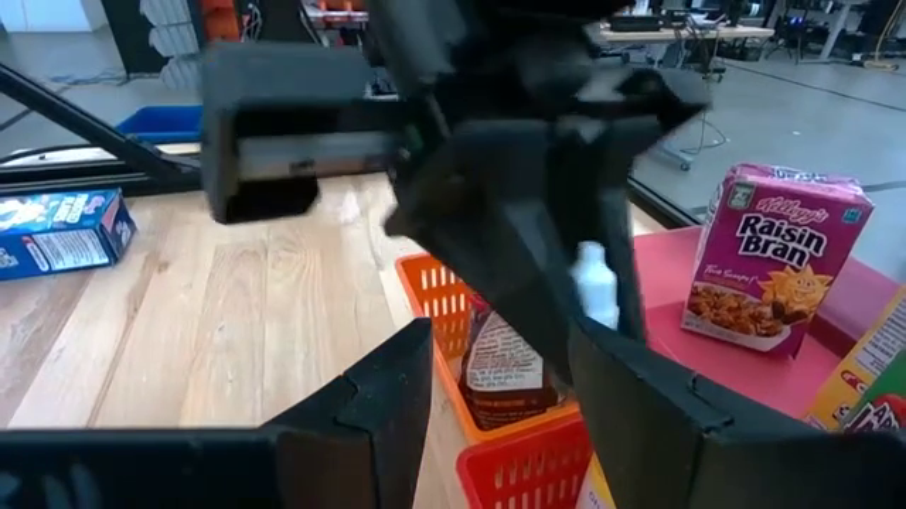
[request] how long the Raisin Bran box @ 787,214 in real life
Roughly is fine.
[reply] The actual length of the Raisin Bran box @ 787,214 is close to 122 millimetres.
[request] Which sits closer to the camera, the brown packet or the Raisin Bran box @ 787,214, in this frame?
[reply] Looking at the brown packet and the Raisin Bran box @ 787,214, what sits nearer the lens is the brown packet.
